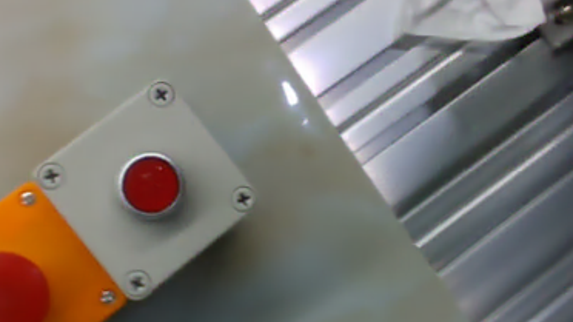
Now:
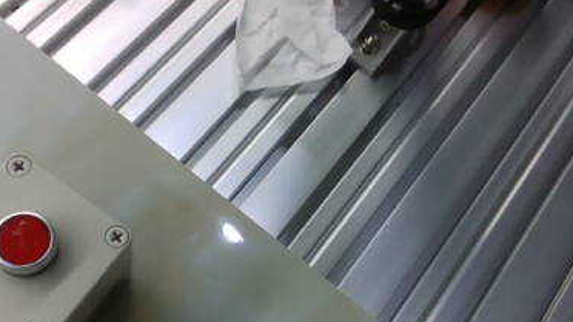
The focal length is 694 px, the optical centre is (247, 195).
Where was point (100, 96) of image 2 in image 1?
[252, 0]
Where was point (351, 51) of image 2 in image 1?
[543, 19]
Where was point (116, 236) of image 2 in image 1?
[242, 198]
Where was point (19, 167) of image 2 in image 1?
[161, 95]
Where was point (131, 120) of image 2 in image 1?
[278, 36]
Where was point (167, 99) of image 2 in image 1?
[321, 20]
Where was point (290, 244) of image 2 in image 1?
[405, 216]
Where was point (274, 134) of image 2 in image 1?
[425, 92]
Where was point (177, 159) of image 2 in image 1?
[315, 95]
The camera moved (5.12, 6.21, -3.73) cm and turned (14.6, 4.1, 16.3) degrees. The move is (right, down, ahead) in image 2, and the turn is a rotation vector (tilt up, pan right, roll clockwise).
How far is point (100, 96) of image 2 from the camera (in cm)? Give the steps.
In image 1: (252, 0)
Lens distortion: small
Corrected for the turn = (252, 0) rotated by (-14.6, -4.1, -16.3) degrees = (175, 192)
Shift in y = 192 - 96 = 96 px
Pixels from centre = 192 - 195 = -3 px
Depth = (focal length × move down - pixels from centre × move ahead) / shift = (694 × 6.21 - (-3) × (-3.73)) / 96 = (4309.74 - 11.19) / 96 = 4298.55 / 96 = 44.8 cm
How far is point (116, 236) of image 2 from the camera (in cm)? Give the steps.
In image 1: (242, 198)
Lens distortion: small
Corrected for the turn = (242, 198) rotated by (-14.6, -4.1, -16.3) degrees = (218, 385)
Shift in y = 385 - 236 = 149 px
Pixels from centre = 385 - 195 = 190 px
Depth = (focal length × move down - pixels from centre × move ahead) / shift = (694 × 6.21 - 190 × (-3.73)) / 149 = (4309.74 - (-708.7)) / 149 = 5018.44 / 149 = 33.7 cm
